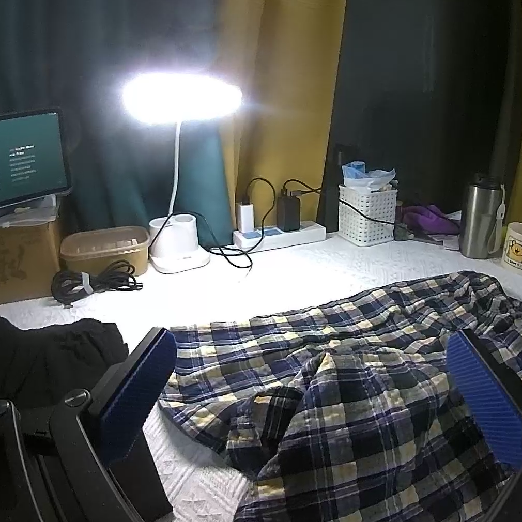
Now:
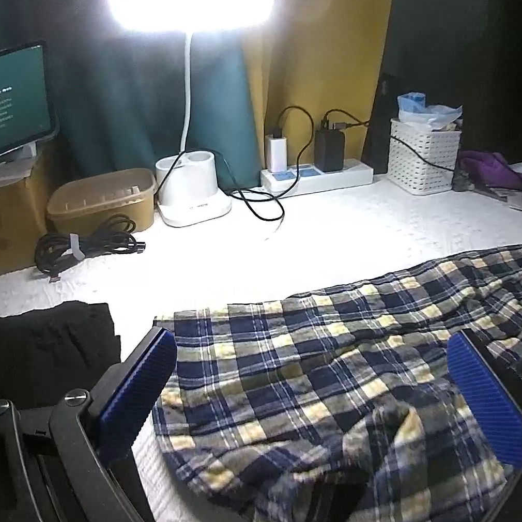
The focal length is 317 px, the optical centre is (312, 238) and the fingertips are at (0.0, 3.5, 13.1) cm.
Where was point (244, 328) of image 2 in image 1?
[222, 337]
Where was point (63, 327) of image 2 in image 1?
[84, 334]
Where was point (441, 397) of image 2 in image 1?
[351, 354]
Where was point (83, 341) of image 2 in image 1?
[100, 344]
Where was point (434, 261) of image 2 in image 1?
[368, 291]
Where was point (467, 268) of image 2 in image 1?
[395, 293]
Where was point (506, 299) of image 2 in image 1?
[427, 313]
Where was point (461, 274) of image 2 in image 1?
[389, 297]
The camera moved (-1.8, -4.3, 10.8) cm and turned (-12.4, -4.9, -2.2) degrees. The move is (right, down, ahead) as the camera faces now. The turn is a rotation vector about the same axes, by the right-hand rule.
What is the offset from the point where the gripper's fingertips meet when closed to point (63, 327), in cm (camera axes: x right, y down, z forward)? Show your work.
Same point in image 1: (84, 334)
Lens distortion: large, but it has little effect on this depth
Corrected for the turn = (84, 334) rotated by (12.4, 4.9, 2.2) degrees = (128, 252)
Parallax in y = 252 − 327 = -75 px
Pixels from centre = 252 − 238 = 14 px
Depth = (focal length × move down − pixels from centre × move ahead) / parallax = (317 × (-4.3) − 14 × 10.8) / (-75) = (-1363.1 − 151.2) / (-75) = -1514.3 / (-75) = 20.2 cm
Right of the camera ≈ -21.4 cm
Down from the camera ≈ 7.6 cm
From the fingertips = (right, down, depth) − fingertips = (-21.4, 7.6, 20.2) − (0.0, 3.5, 13.1) = (-21.4, 4.1, 7.1) cm
Between the fingers? no
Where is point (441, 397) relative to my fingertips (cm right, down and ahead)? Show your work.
Same point in image 1: (351, 354)
Lens distortion: too large to triangulate
Depth ≈ 14.0 cm
Right of the camera ≈ 6.7 cm
Down from the camera ≈ 8.2 cm
From the fingertips = (right, down, depth) − fingertips = (6.7, 8.2, 14.0) − (0.0, 3.5, 13.1) = (6.7, 4.7, 0.9) cm
Between the fingers? no
